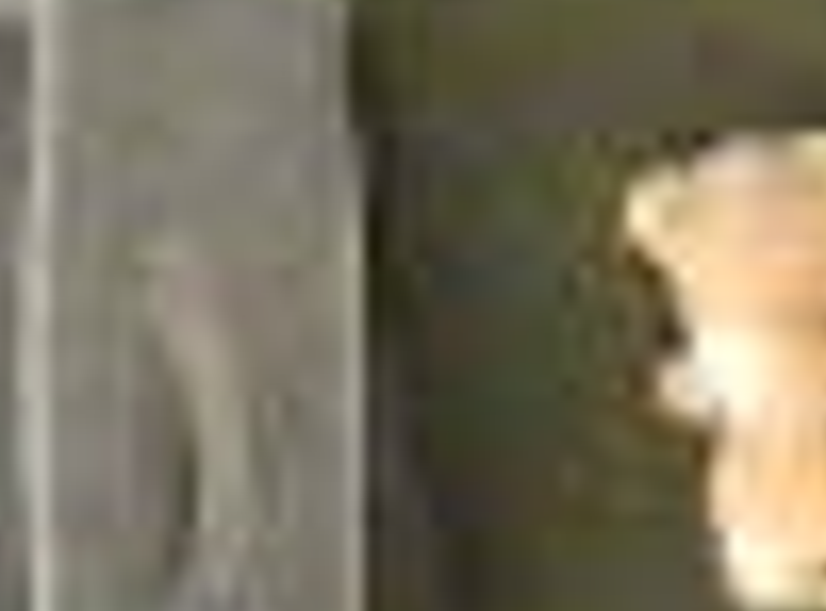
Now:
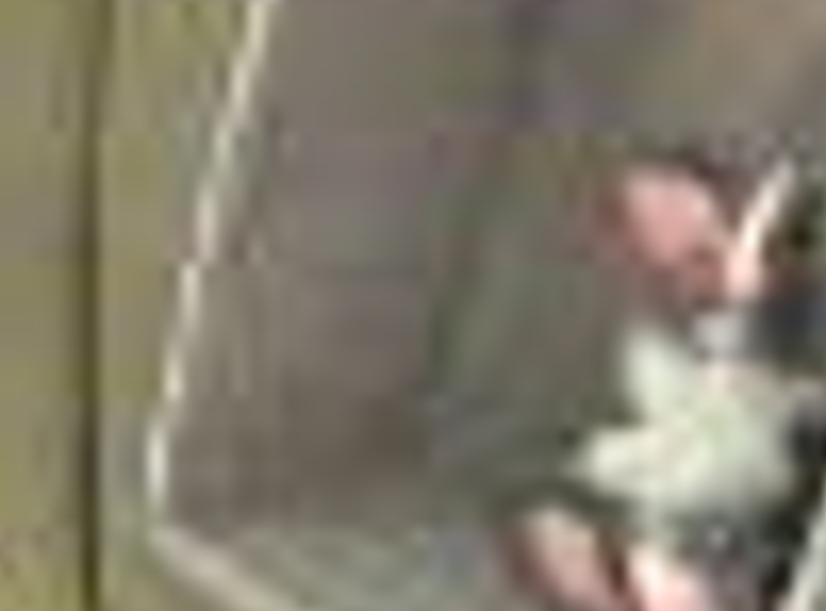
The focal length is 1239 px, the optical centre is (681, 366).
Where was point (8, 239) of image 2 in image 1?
out of view
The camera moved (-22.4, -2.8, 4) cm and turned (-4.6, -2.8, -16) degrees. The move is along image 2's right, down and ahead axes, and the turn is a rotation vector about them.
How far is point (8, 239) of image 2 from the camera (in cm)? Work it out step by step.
Same point in image 1: out of view, so can't triangulate
Estimated depth ≈ 74.7 cm
